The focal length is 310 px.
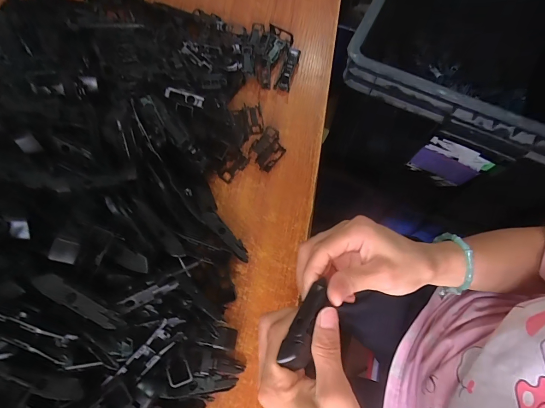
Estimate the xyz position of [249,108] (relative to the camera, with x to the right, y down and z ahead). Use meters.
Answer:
(-0.029, -0.119, 0.383)

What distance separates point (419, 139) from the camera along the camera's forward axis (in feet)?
1.537

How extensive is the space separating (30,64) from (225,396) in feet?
1.155

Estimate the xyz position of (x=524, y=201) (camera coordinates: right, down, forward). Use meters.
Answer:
(0.403, -0.003, 0.490)

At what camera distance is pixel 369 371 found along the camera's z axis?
460 millimetres

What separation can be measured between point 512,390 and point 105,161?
39.4 cm

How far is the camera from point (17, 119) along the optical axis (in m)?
0.265

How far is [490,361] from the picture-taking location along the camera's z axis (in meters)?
0.268

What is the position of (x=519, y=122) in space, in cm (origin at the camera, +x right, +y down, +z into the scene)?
(28.5, -9.4, 35.4)

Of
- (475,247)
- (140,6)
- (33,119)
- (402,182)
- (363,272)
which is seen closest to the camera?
(363,272)

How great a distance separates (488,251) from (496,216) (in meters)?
0.313

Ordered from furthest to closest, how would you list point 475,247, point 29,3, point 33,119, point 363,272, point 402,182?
point 402,182 > point 29,3 > point 475,247 > point 33,119 > point 363,272

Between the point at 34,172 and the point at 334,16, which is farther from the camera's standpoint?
the point at 334,16

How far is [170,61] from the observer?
32.8 centimetres

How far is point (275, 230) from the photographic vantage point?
330 mm

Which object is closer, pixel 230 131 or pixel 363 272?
pixel 363 272

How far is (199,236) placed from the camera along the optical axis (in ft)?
0.996

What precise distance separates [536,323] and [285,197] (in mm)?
239

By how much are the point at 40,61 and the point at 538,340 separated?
477 mm

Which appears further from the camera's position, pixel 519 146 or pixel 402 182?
pixel 402 182

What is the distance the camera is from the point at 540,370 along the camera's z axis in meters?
0.218

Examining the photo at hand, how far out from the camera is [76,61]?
0.984 ft

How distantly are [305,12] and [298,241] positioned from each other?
1.100ft
